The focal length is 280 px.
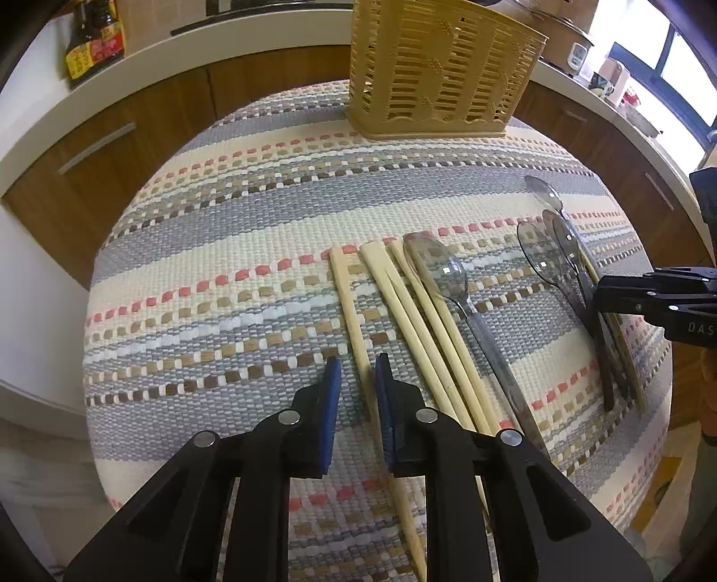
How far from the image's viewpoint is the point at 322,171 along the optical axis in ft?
0.619

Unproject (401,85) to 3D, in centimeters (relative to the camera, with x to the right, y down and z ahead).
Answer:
(3.4, -16.6, 16.9)

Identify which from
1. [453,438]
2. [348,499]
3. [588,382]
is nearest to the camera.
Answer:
[453,438]

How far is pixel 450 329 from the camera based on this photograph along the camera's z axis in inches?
5.53

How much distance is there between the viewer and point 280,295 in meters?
0.145

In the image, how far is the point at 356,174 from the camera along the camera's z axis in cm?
19.0

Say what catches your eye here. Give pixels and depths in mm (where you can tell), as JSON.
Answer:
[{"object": "striped worktop", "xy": [232, 250], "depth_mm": 154}, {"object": "sauce bottles", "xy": [92, 42]}, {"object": "basket", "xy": [441, 71], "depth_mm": 159}, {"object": "spoon", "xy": [453, 286], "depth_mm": 154}]

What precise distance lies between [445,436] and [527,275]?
0.483 ft

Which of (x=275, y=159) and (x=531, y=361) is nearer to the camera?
(x=531, y=361)

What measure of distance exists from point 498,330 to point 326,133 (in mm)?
209

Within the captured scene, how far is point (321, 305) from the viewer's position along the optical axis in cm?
14.4

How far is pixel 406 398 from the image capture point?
0.084 meters

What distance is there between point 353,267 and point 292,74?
0.289 metres

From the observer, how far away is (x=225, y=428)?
0.112 m

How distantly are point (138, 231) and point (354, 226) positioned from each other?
0.541 feet

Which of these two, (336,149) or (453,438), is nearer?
(453,438)

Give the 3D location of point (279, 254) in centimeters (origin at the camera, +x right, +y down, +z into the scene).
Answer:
(-4.6, -2.5, 15.6)

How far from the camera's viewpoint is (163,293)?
0.138 metres
